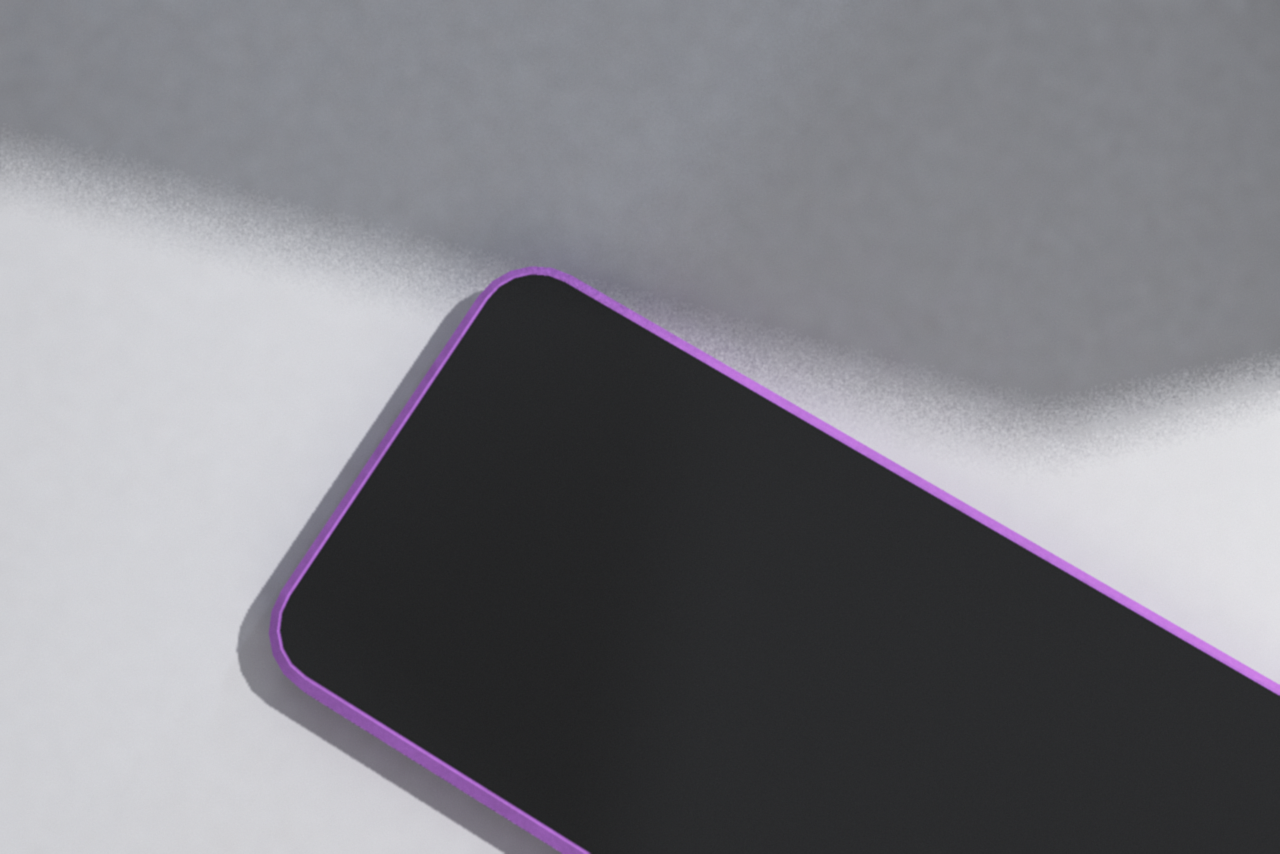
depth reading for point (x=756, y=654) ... 10.8 in.
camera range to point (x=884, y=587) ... 10.9 in.
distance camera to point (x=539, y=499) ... 11.0 in.
